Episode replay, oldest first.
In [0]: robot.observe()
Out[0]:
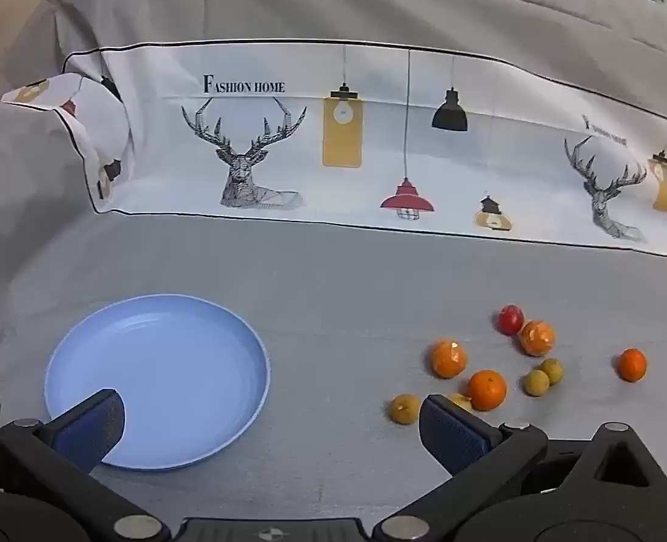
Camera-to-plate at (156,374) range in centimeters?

37.8cm.

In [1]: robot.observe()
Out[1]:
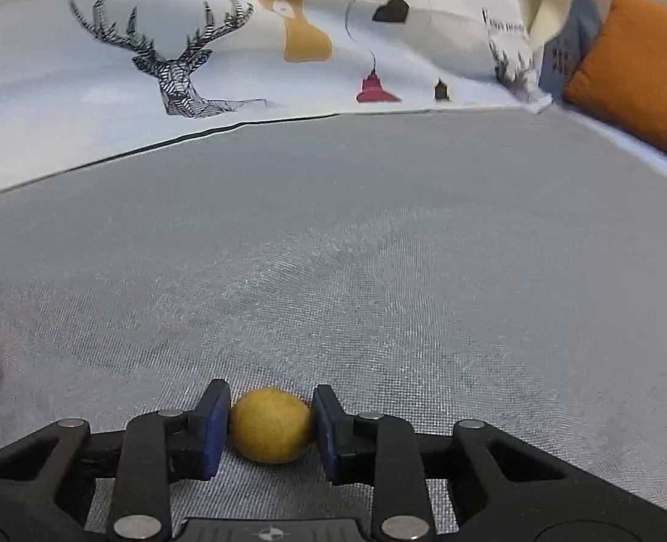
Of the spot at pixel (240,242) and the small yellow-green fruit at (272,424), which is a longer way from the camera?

The spot at pixel (240,242).

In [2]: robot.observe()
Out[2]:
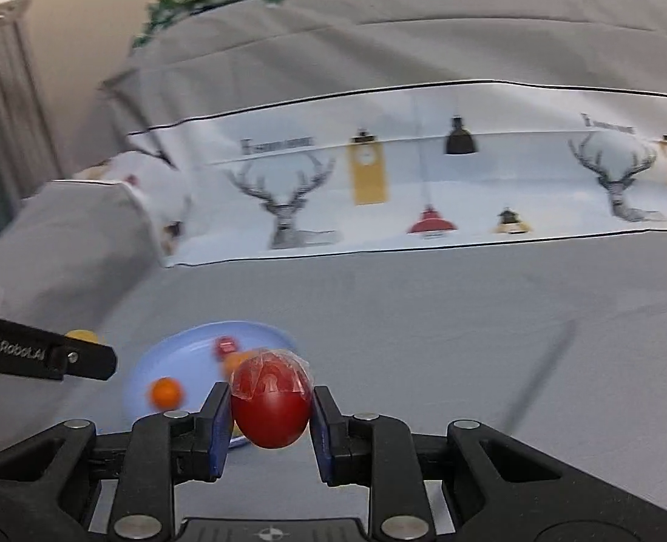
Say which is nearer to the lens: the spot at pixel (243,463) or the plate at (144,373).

The spot at pixel (243,463).

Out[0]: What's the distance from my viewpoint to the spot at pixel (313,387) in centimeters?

39.9cm.

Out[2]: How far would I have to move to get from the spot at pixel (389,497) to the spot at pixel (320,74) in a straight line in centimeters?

78.2cm.

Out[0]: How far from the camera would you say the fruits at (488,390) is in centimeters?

38.7cm.

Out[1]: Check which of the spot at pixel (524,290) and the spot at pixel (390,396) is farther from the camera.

The spot at pixel (524,290).

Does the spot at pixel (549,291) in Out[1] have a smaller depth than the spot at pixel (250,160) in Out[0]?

Yes.

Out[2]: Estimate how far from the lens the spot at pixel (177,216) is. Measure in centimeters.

79.1cm.

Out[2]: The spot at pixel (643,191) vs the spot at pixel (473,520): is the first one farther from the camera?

Yes.

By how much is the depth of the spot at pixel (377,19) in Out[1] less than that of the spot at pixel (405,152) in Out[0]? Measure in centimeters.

15.8cm.

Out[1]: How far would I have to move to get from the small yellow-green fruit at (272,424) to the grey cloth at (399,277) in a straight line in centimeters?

12.6cm.

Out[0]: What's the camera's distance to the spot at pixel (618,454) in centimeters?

7.5cm.

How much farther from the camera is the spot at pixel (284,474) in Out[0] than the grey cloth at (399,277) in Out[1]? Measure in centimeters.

9.4cm.

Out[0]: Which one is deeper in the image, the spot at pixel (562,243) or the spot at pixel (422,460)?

The spot at pixel (562,243).

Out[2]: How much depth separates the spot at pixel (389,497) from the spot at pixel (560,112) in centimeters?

62.1cm.

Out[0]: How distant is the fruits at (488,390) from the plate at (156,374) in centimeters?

30.0cm.

